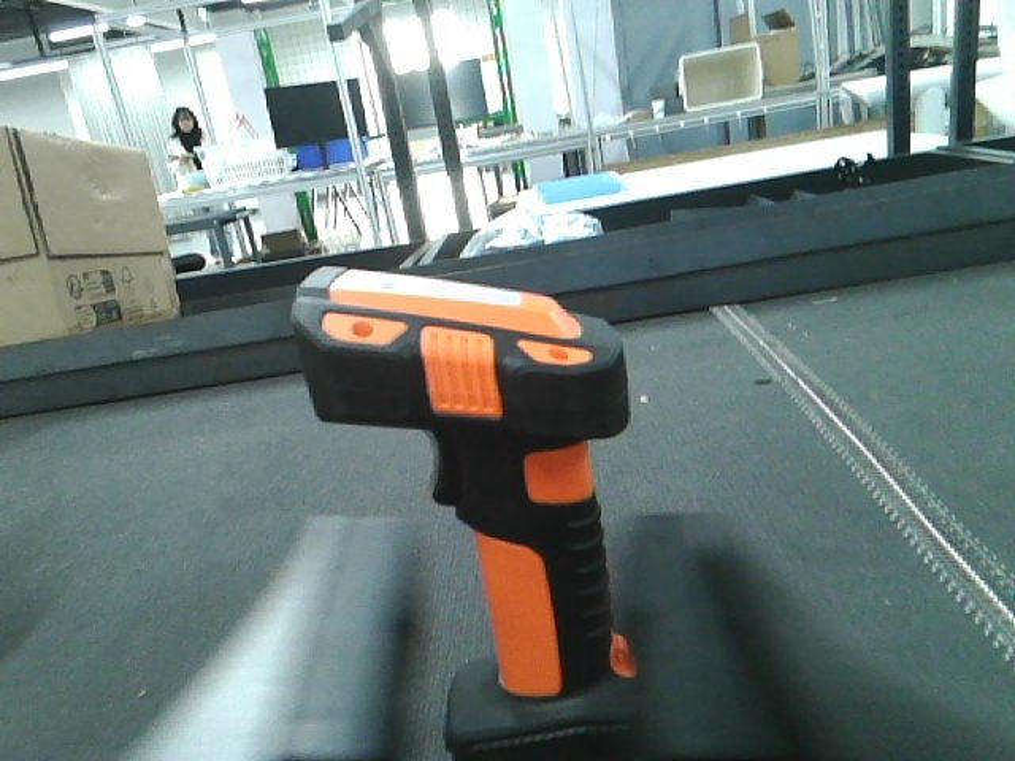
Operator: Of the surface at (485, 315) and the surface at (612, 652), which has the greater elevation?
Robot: surface at (485, 315)
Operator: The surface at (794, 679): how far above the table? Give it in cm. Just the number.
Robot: 17.6
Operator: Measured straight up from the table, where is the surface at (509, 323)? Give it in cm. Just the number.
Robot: 16.9
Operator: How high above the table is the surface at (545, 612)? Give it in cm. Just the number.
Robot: 6.6
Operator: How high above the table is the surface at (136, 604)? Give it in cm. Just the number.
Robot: 0.0
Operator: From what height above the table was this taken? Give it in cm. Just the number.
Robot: 23.6
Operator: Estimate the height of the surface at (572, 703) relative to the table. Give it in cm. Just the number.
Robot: 3.0
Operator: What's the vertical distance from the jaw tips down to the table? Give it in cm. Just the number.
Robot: 16.9
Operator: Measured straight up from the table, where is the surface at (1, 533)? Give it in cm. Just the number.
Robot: 0.0
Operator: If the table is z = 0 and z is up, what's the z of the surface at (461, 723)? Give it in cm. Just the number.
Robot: 1.7
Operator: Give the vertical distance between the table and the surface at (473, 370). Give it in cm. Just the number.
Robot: 16.1
